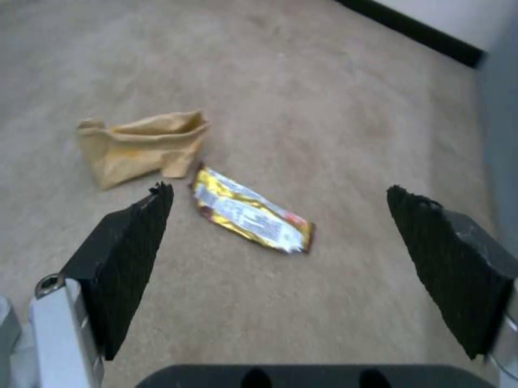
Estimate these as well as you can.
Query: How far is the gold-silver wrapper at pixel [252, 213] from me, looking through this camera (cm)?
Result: about 40.9 cm
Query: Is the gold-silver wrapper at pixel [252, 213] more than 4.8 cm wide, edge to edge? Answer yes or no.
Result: yes
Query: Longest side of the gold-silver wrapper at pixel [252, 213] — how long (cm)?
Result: about 20.0 cm
